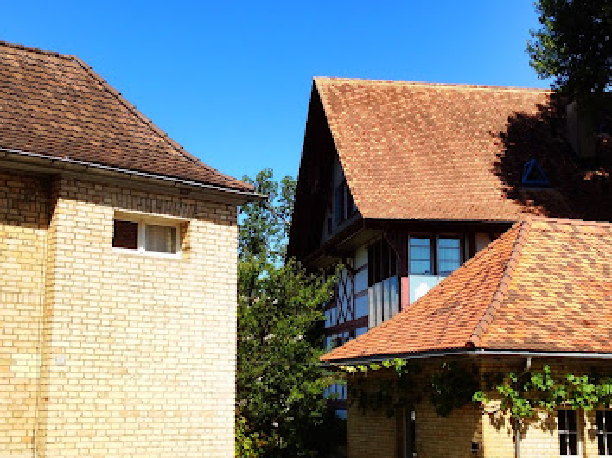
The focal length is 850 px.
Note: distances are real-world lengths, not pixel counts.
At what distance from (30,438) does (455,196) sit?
44.8 feet

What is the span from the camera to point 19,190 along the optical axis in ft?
39.2

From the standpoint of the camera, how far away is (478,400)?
45.2ft

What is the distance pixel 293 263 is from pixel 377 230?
11.5ft

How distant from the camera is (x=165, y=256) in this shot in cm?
1295

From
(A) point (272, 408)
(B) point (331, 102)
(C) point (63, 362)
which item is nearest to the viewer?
(C) point (63, 362)

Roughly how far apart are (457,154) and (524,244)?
737 centimetres

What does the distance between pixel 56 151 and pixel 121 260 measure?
1858 mm

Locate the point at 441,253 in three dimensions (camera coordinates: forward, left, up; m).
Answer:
(21.68, -3.43, -0.61)

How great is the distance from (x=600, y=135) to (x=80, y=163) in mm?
18923

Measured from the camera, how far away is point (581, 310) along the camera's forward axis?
50.3 feet

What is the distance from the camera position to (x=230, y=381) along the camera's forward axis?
13.3 meters

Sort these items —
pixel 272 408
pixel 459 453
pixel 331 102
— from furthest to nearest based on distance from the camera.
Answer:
pixel 331 102, pixel 272 408, pixel 459 453

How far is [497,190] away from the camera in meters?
22.8

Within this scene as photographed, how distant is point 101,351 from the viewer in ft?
39.3

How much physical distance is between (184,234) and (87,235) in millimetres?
1715

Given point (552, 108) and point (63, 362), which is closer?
point (63, 362)

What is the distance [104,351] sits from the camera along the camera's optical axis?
12.0 meters

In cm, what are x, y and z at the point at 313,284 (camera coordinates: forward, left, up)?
(2075, -18, -134)

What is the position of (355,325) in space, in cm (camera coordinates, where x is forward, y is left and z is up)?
(2403, -138, -272)

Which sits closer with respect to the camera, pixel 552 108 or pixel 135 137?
pixel 135 137

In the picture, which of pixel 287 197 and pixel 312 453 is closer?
pixel 312 453

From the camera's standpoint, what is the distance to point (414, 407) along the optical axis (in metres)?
16.2
